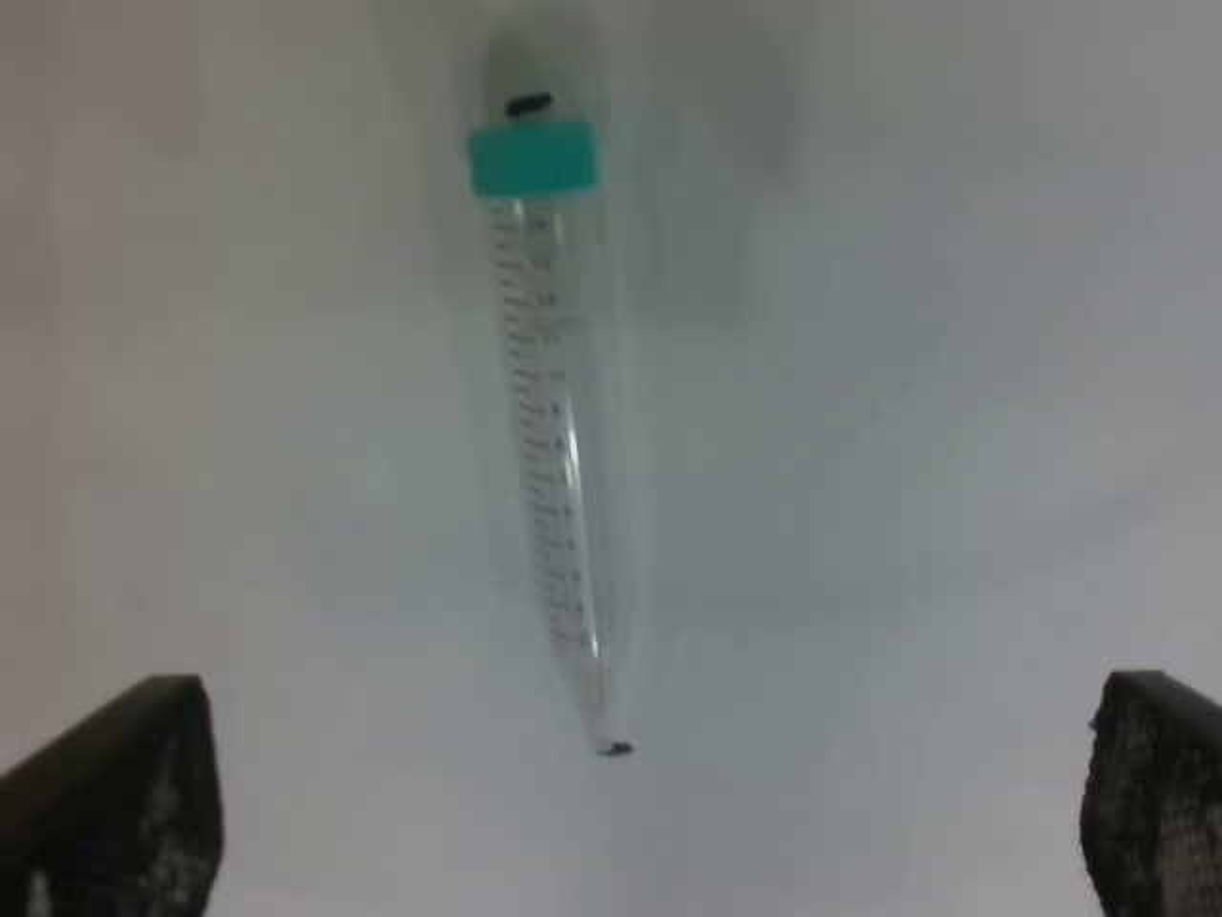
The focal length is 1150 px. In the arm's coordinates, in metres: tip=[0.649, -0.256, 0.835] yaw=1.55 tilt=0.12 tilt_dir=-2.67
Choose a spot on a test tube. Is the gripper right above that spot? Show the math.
Test tube: pixel (554, 440)
Where the gripper would land: (661, 471)
Offset right in the picture ≈ -0.020 m
Offset up in the picture ≈ 0.006 m
Picture right, in the arm's axes = (cos(yaw), sin(yaw)) = (cos(1.55), sin(1.55)) = (0.021, 1.000)
Picture up, in the arm's axes = (-sin(yaw), cos(yaw)) = (-1.000, 0.021)
Move = offset right * picture right + offset up * picture up = -0.020 * (0.021, 1.000) + 0.006 * (-1.000, 0.021) = (-0.006, -0.020) m
Target = tip + move = (0.649, -0.256) + (-0.006, -0.020) = (0.643, -0.276) m
Distance to move = sqrt((-0.006)^2 + (-0.020)^2) = 0.021 m
Lined up (within 0.02 m)? 0.021 >= 0.02, so no
